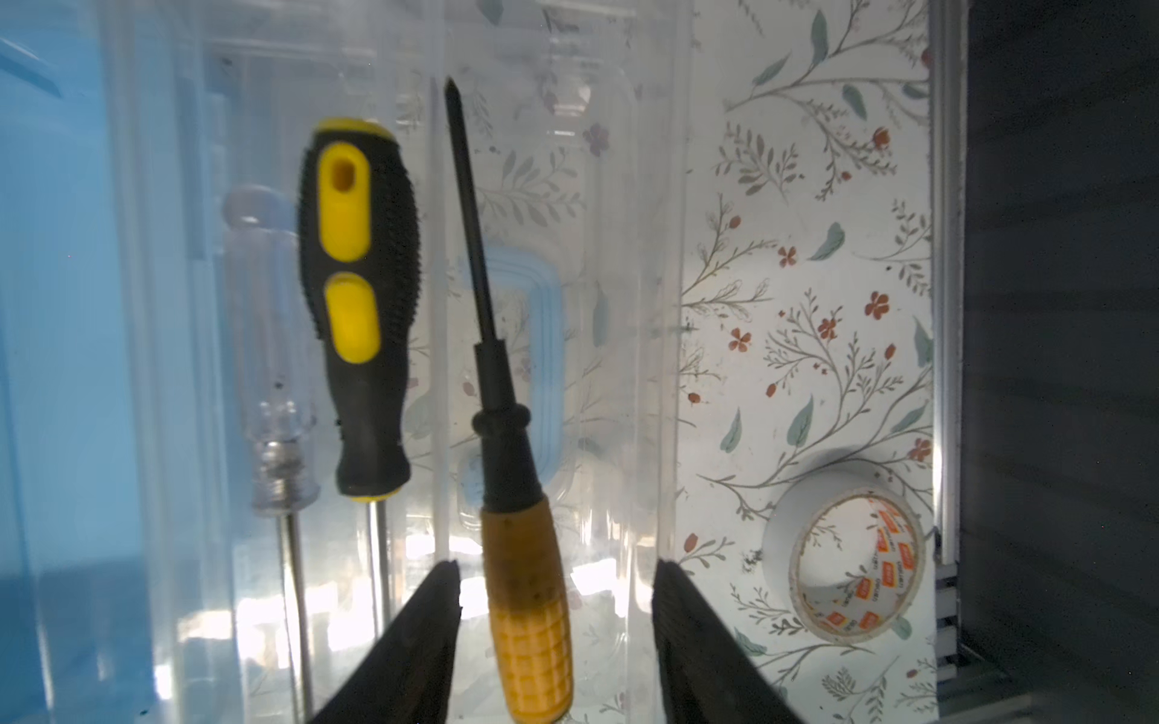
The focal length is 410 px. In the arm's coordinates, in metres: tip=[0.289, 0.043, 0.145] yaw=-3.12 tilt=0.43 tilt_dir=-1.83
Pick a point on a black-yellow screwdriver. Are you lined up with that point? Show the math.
Black-yellow screwdriver: at (358, 314)
Spot straight below the gripper: (550, 565)
Gap right in the image ≈ -0.044 m
Gap up in the image ≈ 0.059 m
Image right, in the arm's axes = (cos(yaw), sin(yaw)) = (cos(-3.12), sin(-3.12)) = (-1.000, -0.022)
Image up, in the arm's axes = (-sin(yaw), cos(yaw)) = (0.022, -1.000)
Move = gap right × image right + gap up × image up = -0.044 × (-1.000, -0.022) + 0.059 × (0.022, -1.000) = (0.045, -0.058) m
Goal = tip + move = (0.289, 0.043) + (0.045, -0.058) = (0.334, -0.015) m
Length of the move = √(0.045² + (-0.058)²) = 0.073 m
Lined up (within 0.02 m)? 0.073 ≥ 0.02, so no
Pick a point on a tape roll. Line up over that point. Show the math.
Tape roll: at (853, 577)
Spot straight below the gripper: (550, 565)
Gap right in the image ≈ 0.217 m
Gap up in the image ≈ -0.098 m
Image right, in the arm's axes = (cos(yaw), sin(yaw)) = (cos(-3.12), sin(-3.12)) = (-1.000, -0.022)
Image up, in the arm's axes = (-sin(yaw), cos(yaw)) = (0.022, -1.000)
Move = gap right × image right + gap up × image up = 0.217 × (-1.000, -0.022) + (-0.098) × (0.022, -1.000) = (-0.219, 0.093) m
Goal = tip + move = (0.289, 0.043) + (-0.219, 0.093) = (0.070, 0.136) m
Length of the move = √((-0.219)² + 0.093²) = 0.238 m
Lined up to begin with (within 0.02 m)? 0.238 ≥ 0.02, so no
